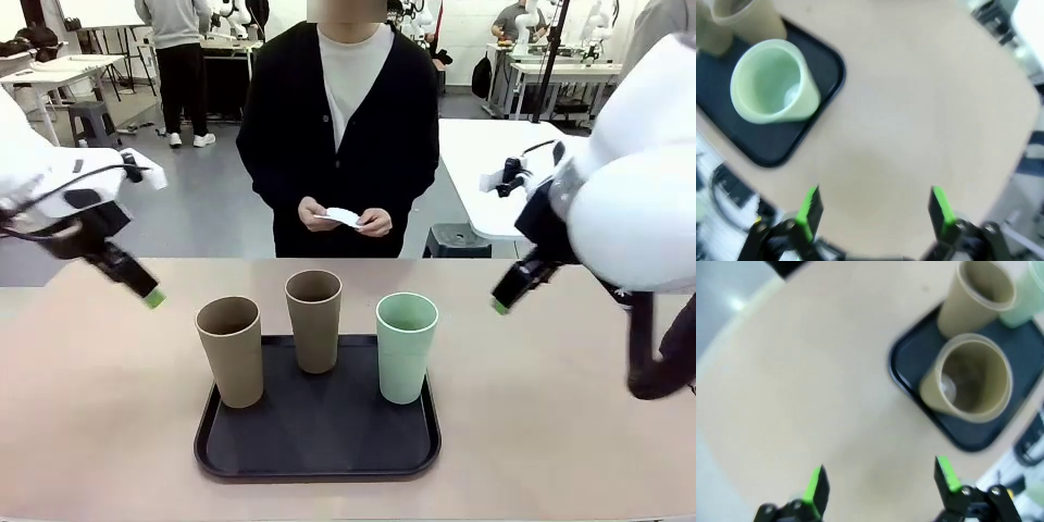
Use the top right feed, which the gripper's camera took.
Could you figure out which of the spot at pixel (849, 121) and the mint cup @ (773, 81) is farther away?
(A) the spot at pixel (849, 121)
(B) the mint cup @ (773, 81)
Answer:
A
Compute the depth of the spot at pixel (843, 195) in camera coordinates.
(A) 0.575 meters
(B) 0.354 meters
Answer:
B
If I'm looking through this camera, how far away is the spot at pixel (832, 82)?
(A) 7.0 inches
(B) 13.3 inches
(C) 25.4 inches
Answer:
B
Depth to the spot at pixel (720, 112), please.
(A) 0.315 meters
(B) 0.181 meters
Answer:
A
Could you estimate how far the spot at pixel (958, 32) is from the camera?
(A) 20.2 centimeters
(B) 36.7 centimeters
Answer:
B
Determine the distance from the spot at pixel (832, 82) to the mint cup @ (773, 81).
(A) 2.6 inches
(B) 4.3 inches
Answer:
B
